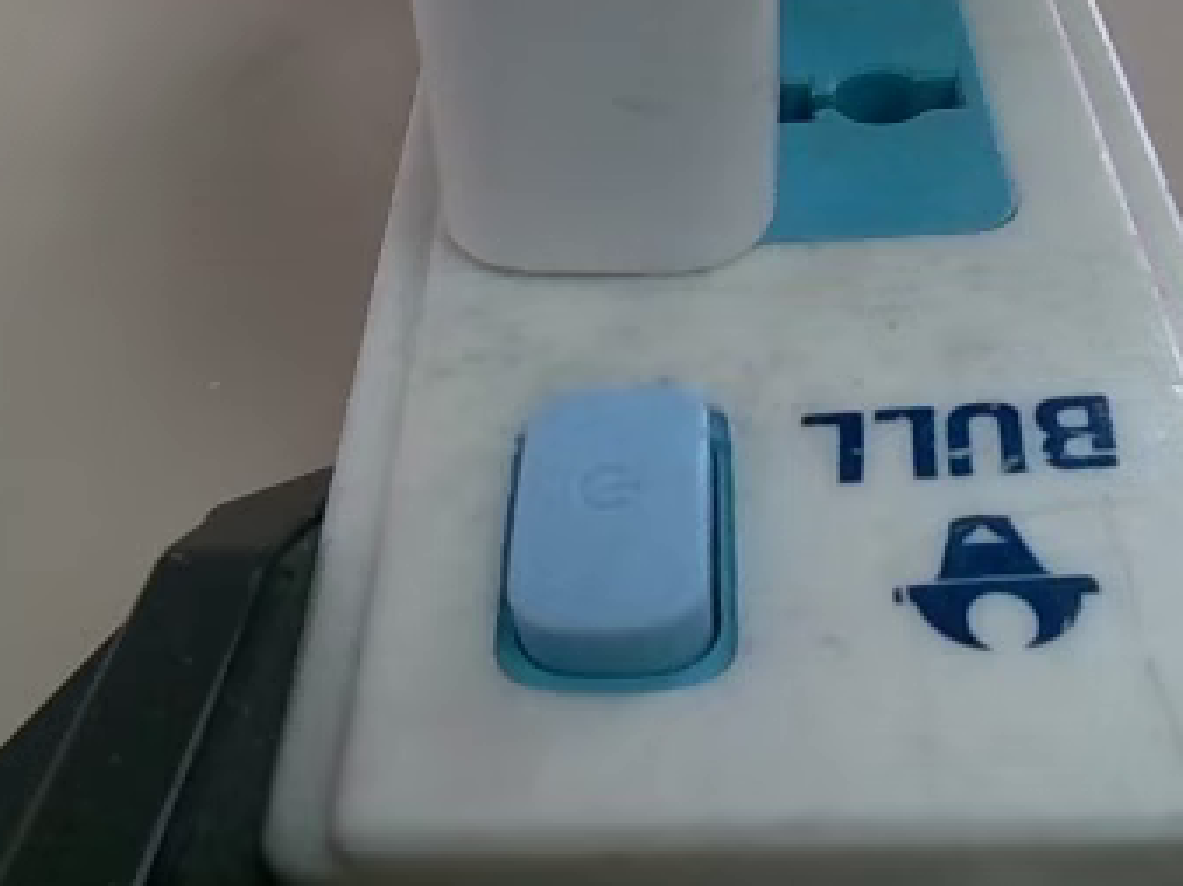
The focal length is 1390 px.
Q1. Find the true width of the switch. [cm] Just the number.
A1. 1.1

